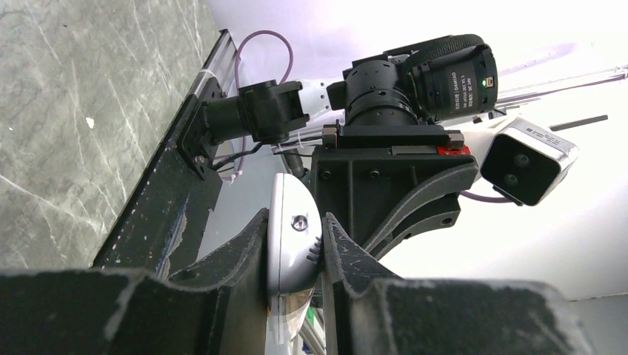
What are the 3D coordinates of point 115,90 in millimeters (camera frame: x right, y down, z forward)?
(-201, -91, 322)

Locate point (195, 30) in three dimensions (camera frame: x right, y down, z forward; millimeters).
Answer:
(-198, -250, 532)

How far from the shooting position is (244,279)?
7.8 centimetres

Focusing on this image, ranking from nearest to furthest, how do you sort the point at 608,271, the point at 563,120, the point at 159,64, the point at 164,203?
the point at 164,203 → the point at 159,64 → the point at 563,120 → the point at 608,271

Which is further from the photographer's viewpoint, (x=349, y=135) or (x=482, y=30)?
(x=482, y=30)

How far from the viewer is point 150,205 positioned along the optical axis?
341 mm

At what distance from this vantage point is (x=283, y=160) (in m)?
0.922

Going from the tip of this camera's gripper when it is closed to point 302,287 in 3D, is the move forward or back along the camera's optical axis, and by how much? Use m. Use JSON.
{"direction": "back", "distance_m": 0.045}

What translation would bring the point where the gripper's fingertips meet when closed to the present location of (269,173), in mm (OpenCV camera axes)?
(-101, -32, 631)

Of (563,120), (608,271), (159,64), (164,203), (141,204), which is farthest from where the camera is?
(608,271)

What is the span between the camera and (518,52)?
785 millimetres

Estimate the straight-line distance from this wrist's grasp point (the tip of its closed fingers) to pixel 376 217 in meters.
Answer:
0.054

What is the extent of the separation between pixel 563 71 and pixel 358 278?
3.215 feet

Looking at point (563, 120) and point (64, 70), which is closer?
point (64, 70)

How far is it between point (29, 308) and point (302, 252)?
0.078 m

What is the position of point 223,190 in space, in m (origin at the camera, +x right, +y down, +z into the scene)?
(-0.144, 0.018, 0.514)

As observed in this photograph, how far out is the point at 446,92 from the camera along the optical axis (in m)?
0.250

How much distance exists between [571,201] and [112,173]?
139.5 cm

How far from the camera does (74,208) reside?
0.832ft

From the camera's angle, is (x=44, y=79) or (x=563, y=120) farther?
(x=563, y=120)

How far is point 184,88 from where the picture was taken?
0.459 metres

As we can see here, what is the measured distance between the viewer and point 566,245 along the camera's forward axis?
1.340 meters

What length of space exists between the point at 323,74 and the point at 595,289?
1784mm

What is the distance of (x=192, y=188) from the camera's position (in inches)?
16.69

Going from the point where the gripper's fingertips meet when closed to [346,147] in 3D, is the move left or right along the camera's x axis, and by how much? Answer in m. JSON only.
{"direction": "right", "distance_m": 0.027}

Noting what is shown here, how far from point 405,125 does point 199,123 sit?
1.130 feet
